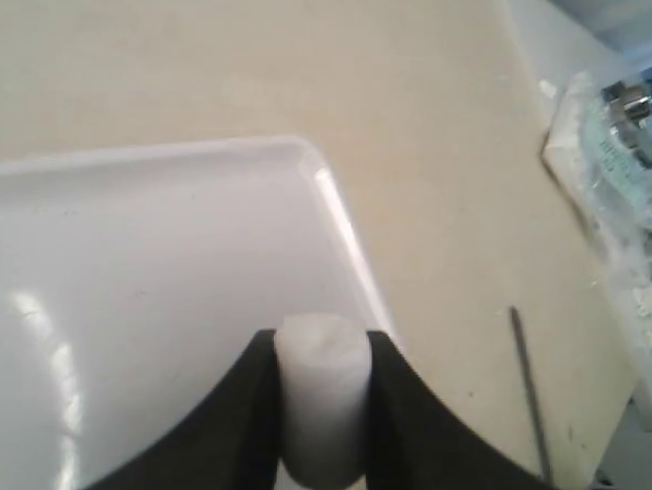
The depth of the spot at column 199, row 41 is 30.5 centimeters.
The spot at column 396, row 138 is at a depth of 45.0 centimeters.
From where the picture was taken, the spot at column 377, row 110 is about 44.0 centimeters away.
